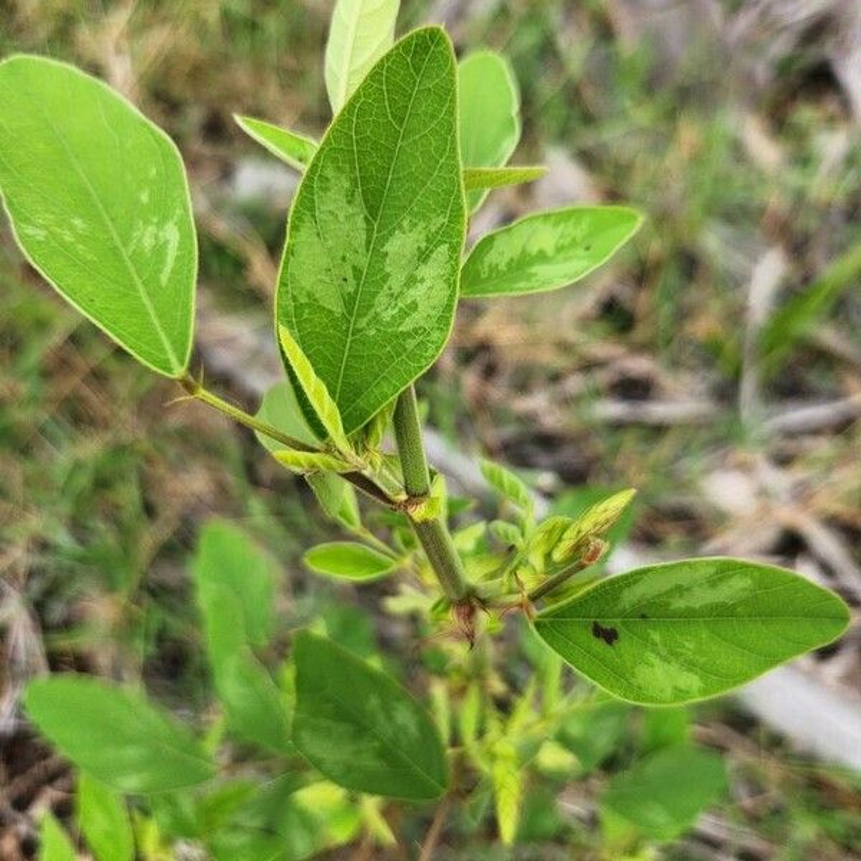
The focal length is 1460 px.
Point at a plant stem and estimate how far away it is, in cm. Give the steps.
Position in the image: (419, 490)
Opposite edges: (402, 392), (454, 601)
Size in pixels = √((454 − 402)² + (601 − 392)²) = 215 px
Physical size ≈ 3.4 cm
Depth = focal length × physical size / size in pixels = 1460 × 3.4 / 215 = 23.1 cm
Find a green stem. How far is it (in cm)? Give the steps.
Position in the image: (279, 436)
Opposite edges: (181, 379), (396, 502)
Size in pixels = √((396 − 181)² + (502 − 379)²) = 248 px
Physical size ≈ 3.5 cm
Depth = focal length × physical size / size in pixels = 1460 × 3.5 / 248 = 20.6 cm
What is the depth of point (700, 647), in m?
0.217
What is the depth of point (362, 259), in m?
0.200
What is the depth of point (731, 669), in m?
0.214
